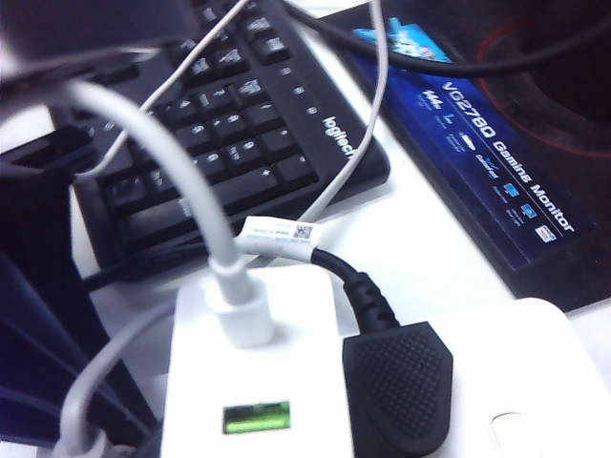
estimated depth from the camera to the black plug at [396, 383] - 12 cm.
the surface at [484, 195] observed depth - 23 cm.
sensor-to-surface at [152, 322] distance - 17 cm.
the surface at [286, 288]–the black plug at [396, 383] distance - 5 cm.
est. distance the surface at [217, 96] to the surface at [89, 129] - 7 cm.
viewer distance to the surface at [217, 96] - 23 cm.
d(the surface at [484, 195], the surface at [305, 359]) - 18 cm.
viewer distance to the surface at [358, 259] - 21 cm.
